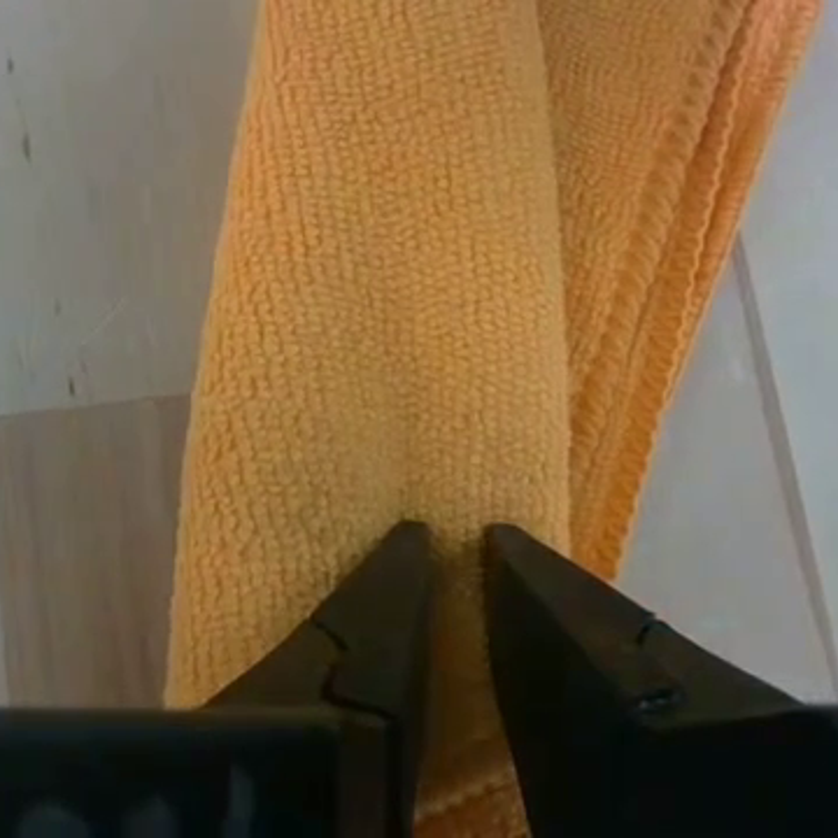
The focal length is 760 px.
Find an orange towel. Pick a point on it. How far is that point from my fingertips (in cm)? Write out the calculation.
Where the fingertips would meet: pixel (453, 552), depth ≈ 10.9 cm
Orange towel: pixel (499, 147), depth ≈ 11.2 cm
Forward = object depth - fingertip depth = 11.2 - 10.9 = 0.3 cm
Right of the fingertips ≈ 0.7 cm
Down from the fingertips ≈ -5.9 cm
Straight-line distance = sqrt(forward^2 + right^2 + down^2) = sqrt(0.3^2 + 0.7^2 + (-5.9)^2) = 5.9 cm
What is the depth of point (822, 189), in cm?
13.5
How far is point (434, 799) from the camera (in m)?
0.098
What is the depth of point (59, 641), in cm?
9.8
